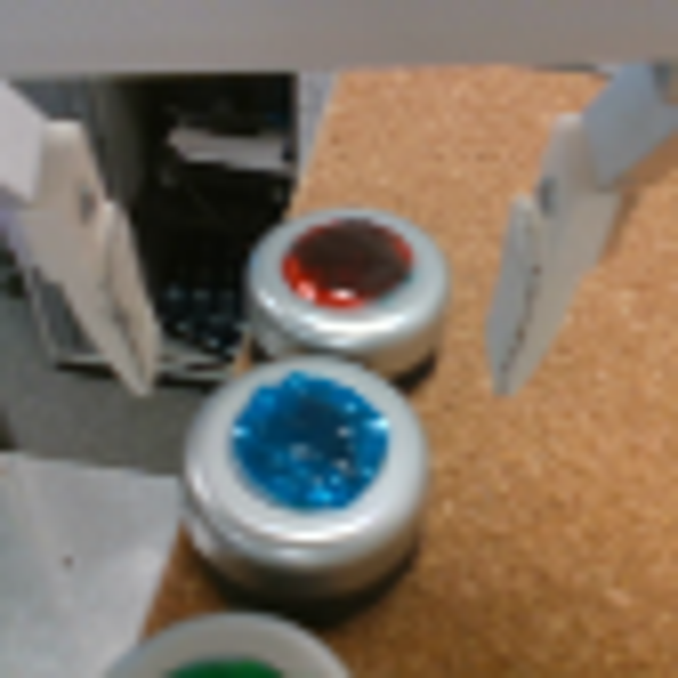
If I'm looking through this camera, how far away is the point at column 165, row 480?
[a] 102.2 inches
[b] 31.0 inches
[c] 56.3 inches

b

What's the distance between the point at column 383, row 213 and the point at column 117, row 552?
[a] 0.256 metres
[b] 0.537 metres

b

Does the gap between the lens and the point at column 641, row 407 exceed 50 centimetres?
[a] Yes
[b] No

b

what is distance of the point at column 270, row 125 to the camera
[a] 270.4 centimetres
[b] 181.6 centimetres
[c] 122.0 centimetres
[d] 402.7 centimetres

b

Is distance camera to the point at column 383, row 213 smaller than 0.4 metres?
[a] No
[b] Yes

b

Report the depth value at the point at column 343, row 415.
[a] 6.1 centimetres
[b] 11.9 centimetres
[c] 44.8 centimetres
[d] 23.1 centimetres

d

